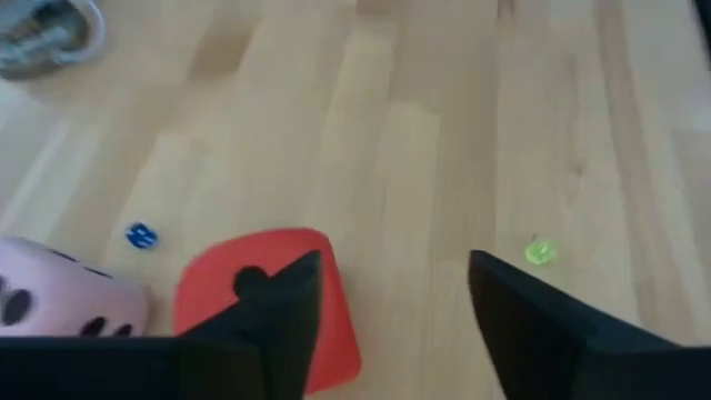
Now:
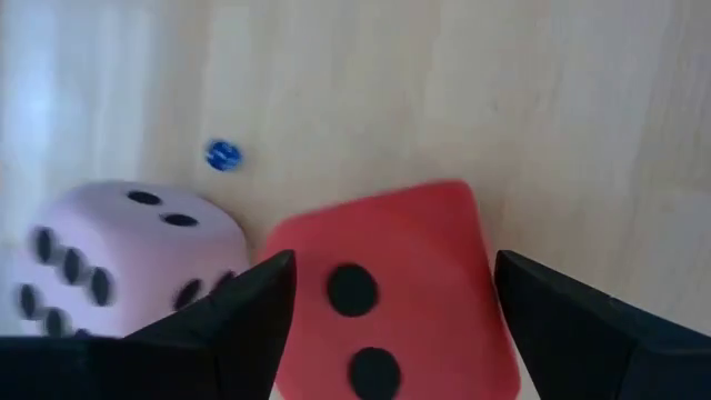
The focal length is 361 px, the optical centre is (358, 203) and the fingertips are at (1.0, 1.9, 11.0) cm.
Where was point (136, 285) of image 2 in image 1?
[55, 309]
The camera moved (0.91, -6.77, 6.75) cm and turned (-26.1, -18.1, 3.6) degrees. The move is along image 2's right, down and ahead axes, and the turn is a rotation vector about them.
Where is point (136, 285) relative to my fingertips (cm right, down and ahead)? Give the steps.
Same point in image 1: (55, 309)
Lens distortion: small
Without the rotation = (55, 309) rotated by (26.1, 18.1, -3.6) degrees = (220, 148)
Shift in y = 148 - 285 = -137 px
Pixels from centre = 148 - 203 = -55 px
Depth = (focal length · move down - pixels from centre · move ahead) / shift = (361 · (-6.77) - (-55) · 6.75) / (-137) = (-2443.97 - (-371.25)) / (-137) = -2072.72 / (-137) = 15.1 cm
Right of the camera = (x - centre x) · depth / focal length = (136 - 358) · 15.1 / 361 = -9.3 cm
Down from the camera = (y - centre y) · depth / focal length = (285 - 203) · 15.1 / 361 = 3.4 cm
From the fingertips = (right, down, depth) - fingertips = (-9.3, 3.4, 15.1) - (1.0, 1.9, 11.0) = (-10.3, 1.5, 4.1) cm
If I closed now, would that point be between the fingertips? no
